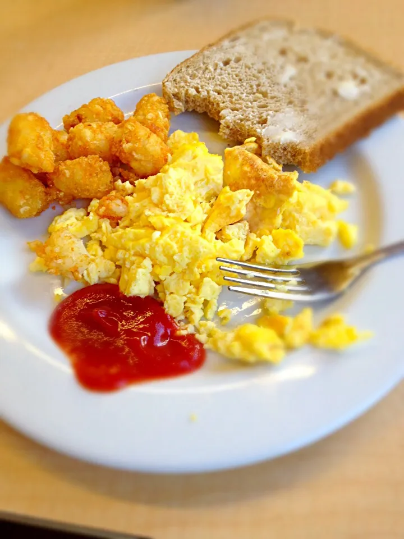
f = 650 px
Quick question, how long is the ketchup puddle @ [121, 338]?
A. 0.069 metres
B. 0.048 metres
A.

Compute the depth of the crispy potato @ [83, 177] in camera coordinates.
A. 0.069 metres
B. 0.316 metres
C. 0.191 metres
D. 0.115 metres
B.

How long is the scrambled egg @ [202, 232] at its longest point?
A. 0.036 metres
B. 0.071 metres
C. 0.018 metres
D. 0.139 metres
D.

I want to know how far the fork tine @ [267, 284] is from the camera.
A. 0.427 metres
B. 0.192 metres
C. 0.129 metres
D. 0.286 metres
D.

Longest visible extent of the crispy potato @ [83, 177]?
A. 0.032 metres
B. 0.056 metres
A.

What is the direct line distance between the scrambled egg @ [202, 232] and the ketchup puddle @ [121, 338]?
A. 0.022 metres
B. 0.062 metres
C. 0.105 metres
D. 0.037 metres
B.

